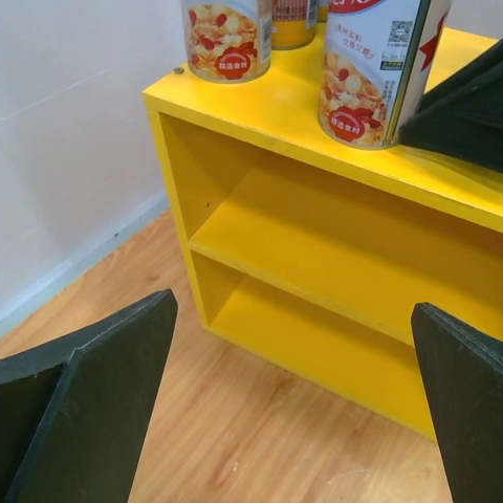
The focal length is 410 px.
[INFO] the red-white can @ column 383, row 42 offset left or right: right by 4 cm
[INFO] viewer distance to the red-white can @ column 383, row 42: 21 cm
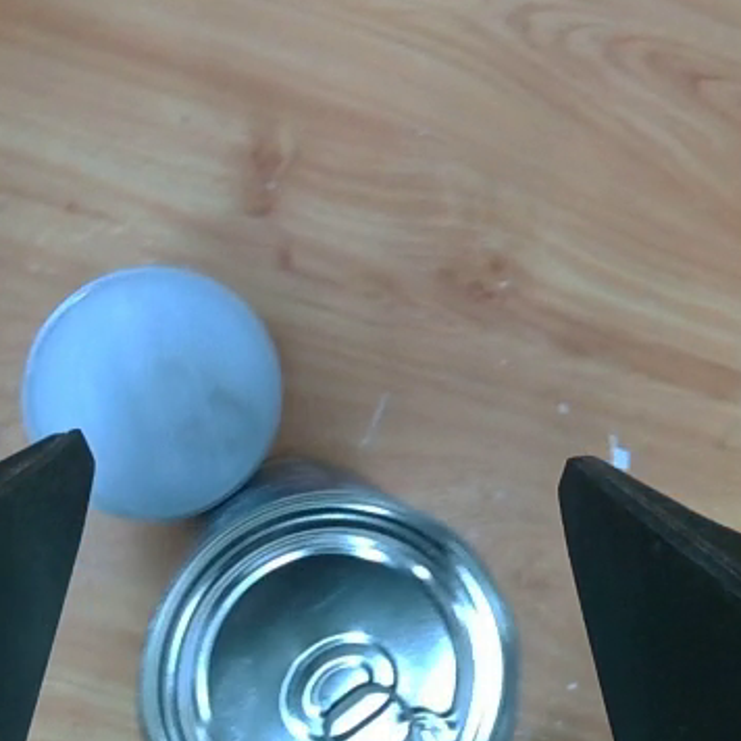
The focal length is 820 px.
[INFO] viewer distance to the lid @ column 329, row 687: 18 cm
